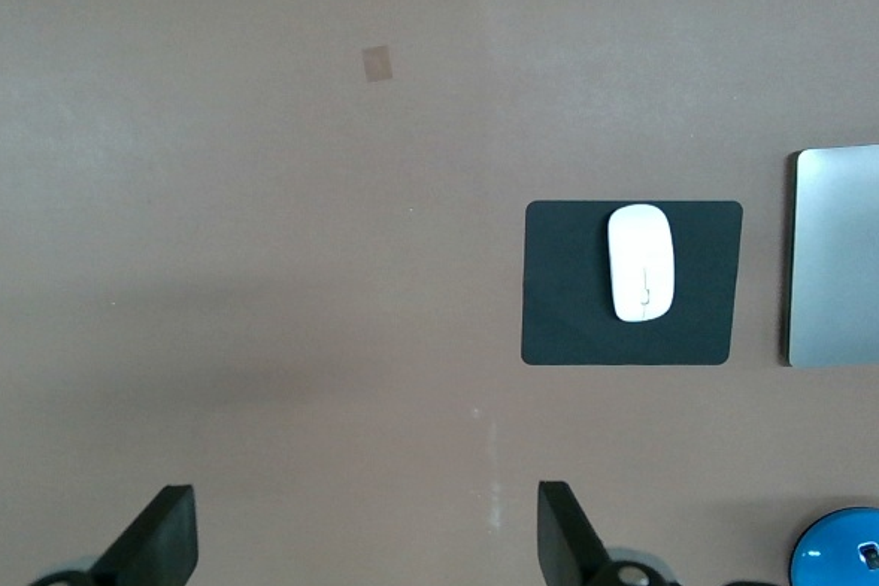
Query: What's the along-axis gap between the gripper tips and the mouse at [637, 227]? A rough figure will do. Reply in plain English.
Result: Looking down the gripper's axis, the fingertips are behind the mouse at [637, 227] by 38 centimetres.
Query: Exercise: find the lateral displacement from the fingertips to the mouse at [637, 227]. A rough figure will do. Reply in plain English.
Result: For the fingers to line up with the mouse at [637, 227], the hand should shift 22 centimetres right.
Query: In the gripper's camera frame: up or down to point at the mouse at [637, 227]? Reply in plain English.
Result: Per the wrist feed, pointing the jaws at the mouse at [637, 227] needs a move up.
